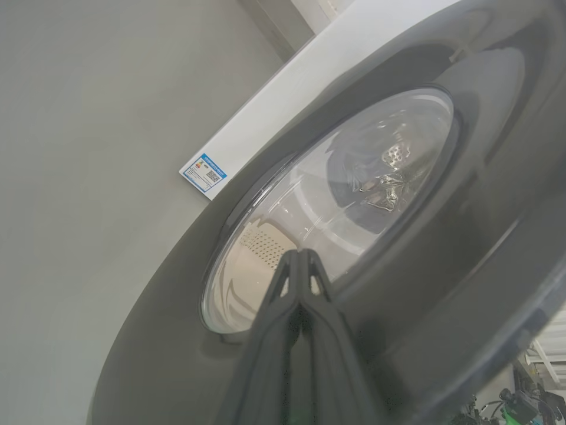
the spot at pixel (55, 329) range from camera: 46.9 cm.
more distant: the spot at pixel (336, 46) or the spot at pixel (112, 327): The spot at pixel (112, 327).
depth to the spot at pixel (38, 229): 49.6 cm.
